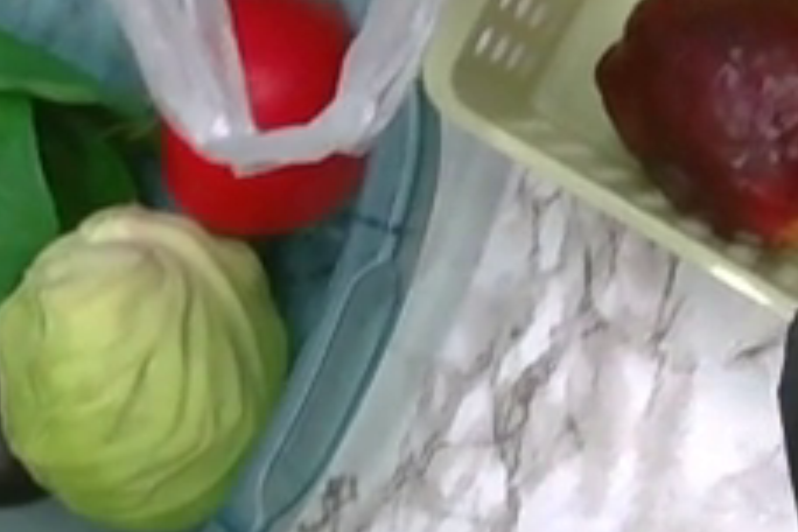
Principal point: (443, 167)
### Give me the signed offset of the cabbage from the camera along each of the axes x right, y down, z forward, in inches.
(-3.4, 2.2, 15.4)

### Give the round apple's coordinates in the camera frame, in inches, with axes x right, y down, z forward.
(3.3, -0.6, 14.7)

